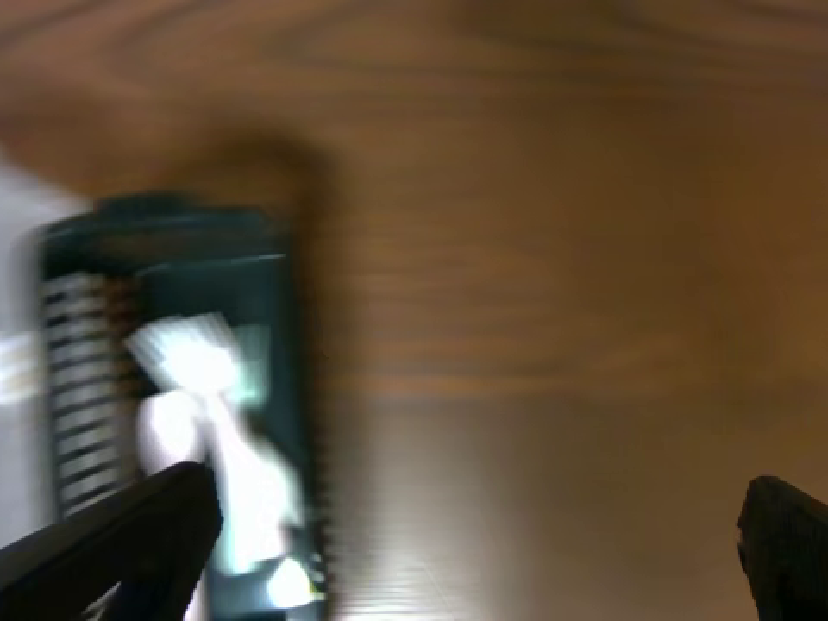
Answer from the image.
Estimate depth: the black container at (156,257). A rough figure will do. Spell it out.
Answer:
Three hundred forty-four millimetres.
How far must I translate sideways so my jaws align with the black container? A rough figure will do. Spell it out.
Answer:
One hundred ninety-nine millimetres left.
